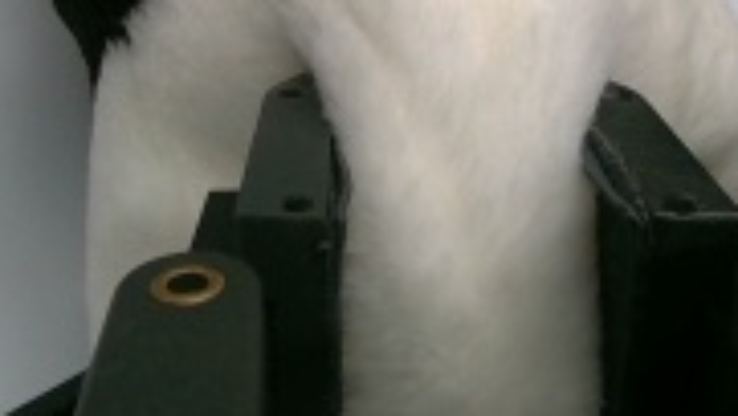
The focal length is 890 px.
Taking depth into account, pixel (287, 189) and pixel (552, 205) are 1.1 inches apart.
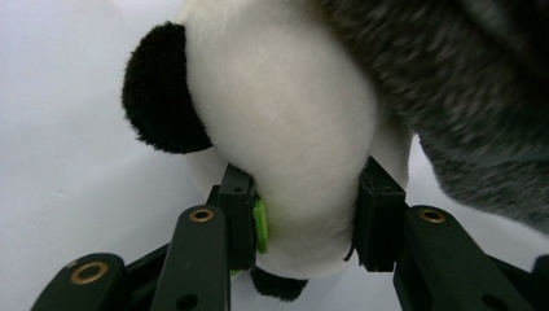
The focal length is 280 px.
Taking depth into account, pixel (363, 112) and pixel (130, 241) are 5.1 inches apart.
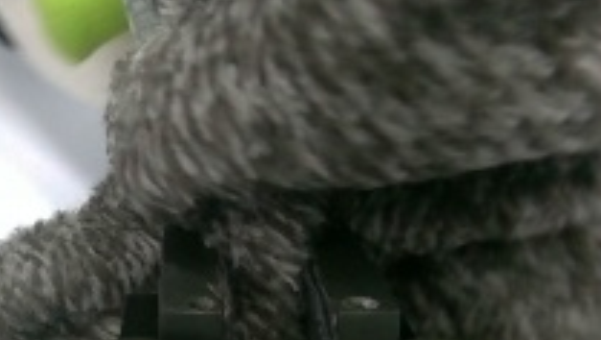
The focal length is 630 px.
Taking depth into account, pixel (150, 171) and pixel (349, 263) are 1.2 inches apart.
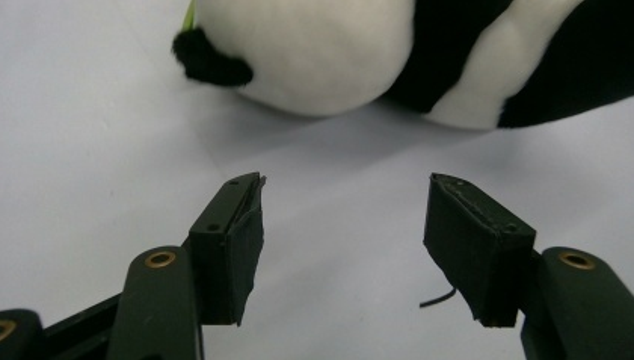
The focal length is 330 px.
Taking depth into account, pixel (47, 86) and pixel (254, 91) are 5.2 inches apart.
